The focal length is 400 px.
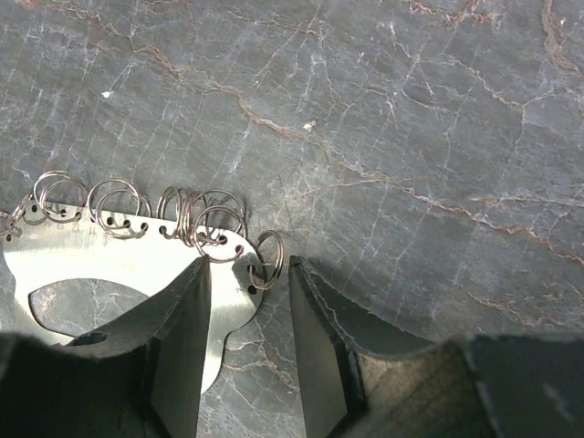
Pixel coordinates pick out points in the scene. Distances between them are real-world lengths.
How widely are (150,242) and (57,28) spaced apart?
0.430 feet

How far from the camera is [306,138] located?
16.2 centimetres

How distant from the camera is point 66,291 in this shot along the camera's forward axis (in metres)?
0.19

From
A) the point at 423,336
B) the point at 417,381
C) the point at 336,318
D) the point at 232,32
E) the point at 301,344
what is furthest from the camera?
the point at 232,32

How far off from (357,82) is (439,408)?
0.14 m

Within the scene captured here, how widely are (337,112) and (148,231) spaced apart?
98 mm

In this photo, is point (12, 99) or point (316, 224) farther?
point (12, 99)

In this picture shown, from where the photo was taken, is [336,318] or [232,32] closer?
[336,318]

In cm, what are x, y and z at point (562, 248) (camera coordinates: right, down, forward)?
(8.8, 1.0, 13.7)

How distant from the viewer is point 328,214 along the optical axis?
0.516 ft

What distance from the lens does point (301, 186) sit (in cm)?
16.1

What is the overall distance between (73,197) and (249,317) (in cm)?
11.0

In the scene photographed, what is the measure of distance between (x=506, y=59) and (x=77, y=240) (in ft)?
0.65

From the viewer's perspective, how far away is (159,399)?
0.06 metres

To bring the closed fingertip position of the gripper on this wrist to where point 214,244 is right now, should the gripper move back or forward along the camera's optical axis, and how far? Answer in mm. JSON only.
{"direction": "forward", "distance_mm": 19}

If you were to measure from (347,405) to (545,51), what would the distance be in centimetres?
14.2

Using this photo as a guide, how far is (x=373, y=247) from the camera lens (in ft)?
0.50

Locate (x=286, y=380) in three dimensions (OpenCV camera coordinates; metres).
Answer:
(-0.003, 0.065, 0.157)

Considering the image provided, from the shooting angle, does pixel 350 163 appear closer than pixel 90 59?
Yes

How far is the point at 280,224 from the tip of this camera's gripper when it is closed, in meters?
0.02

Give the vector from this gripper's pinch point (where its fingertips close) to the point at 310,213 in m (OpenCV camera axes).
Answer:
(0.023, -0.019, 0.011)

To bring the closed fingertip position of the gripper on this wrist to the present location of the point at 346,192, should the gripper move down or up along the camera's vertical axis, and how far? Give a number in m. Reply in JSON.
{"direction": "up", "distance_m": 0.028}

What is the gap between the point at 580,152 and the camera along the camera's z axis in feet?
0.45

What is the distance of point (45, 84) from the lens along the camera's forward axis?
20.0cm

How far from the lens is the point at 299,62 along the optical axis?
164 millimetres

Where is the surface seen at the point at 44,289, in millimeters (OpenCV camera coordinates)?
(-128, 37, 192)

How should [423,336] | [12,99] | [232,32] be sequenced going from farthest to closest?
1. [12,99]
2. [232,32]
3. [423,336]
